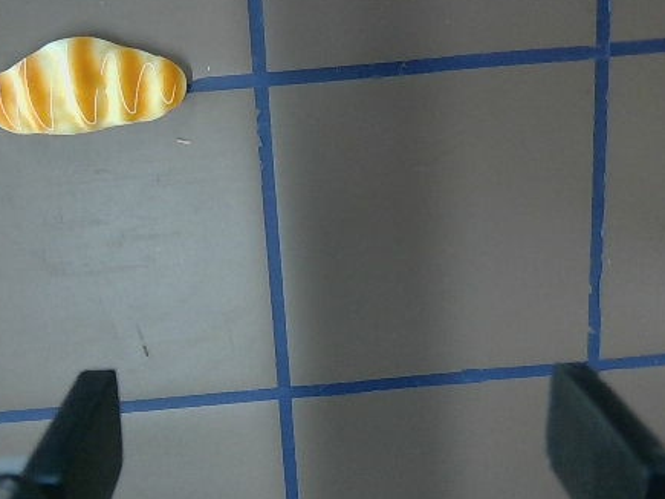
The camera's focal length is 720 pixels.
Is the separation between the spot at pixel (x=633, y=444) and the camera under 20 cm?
Yes

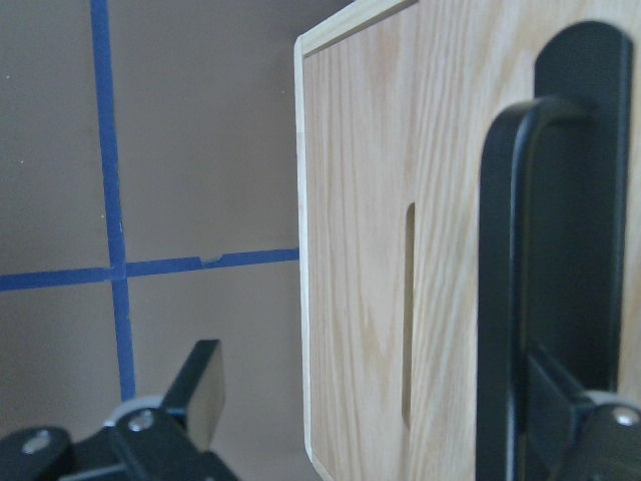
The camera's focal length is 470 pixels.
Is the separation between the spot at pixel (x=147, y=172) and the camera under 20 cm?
No

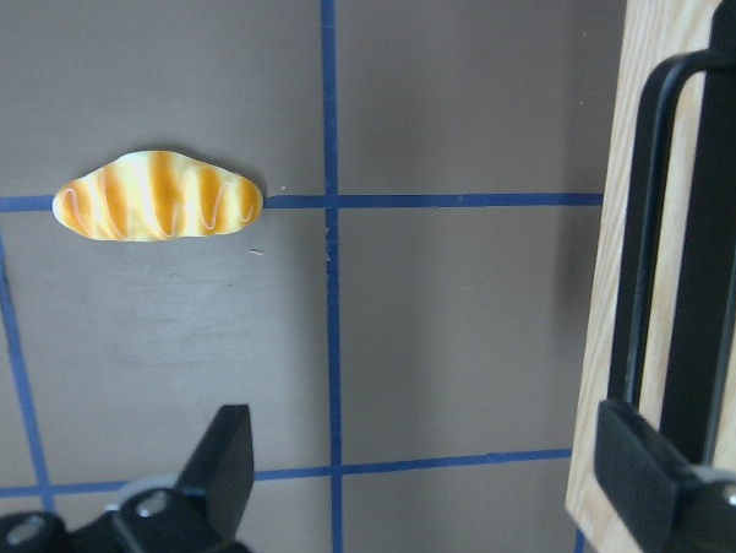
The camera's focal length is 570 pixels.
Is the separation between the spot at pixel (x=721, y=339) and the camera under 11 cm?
No

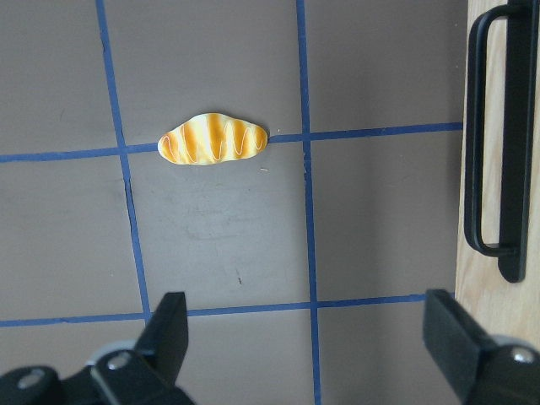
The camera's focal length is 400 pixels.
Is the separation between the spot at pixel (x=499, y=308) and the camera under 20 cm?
No

